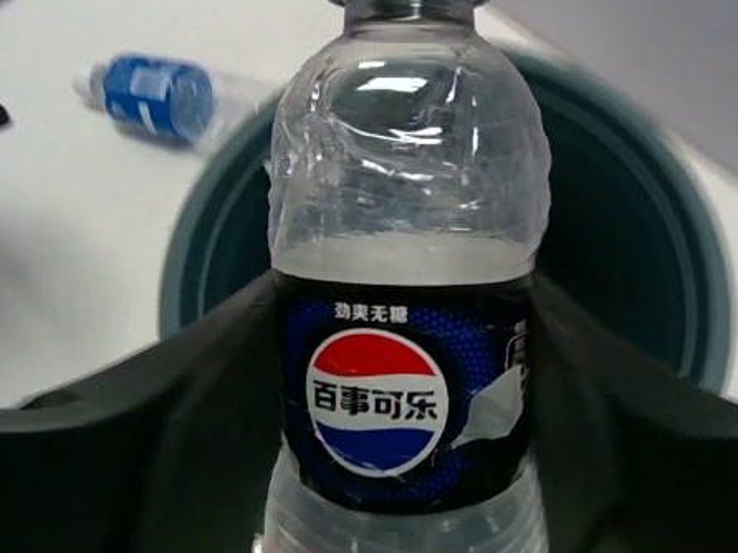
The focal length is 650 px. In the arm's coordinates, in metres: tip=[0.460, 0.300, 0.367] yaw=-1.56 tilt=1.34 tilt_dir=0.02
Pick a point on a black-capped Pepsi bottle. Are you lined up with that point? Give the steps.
Black-capped Pepsi bottle: at (412, 156)
Going straight down, the gripper lands at: (409, 284)
Error right in the picture ≈ 0.002 m
Error up in the picture ≈ 0.011 m
Picture right, in the arm's axes = (cos(yaw), sin(yaw)) = (cos(-1.56), sin(-1.56)) = (0.011, -1.000)
Picture up, in the arm's axes = (-sin(yaw), cos(yaw)) = (1.000, 0.011)
Move = error right · picture right + error up · picture up = 0.002 · (0.011, -1.000) + 0.011 · (1.000, 0.011) = (0.011, -0.002) m
New position = tip + move = (0.460, 0.300) + (0.011, -0.002) = (0.471, 0.298) m
Distance to move = √(0.011² + (-0.002)²) = 0.011 m
Lined up (within 0.02 m)? 0.011 < 0.02, so yes
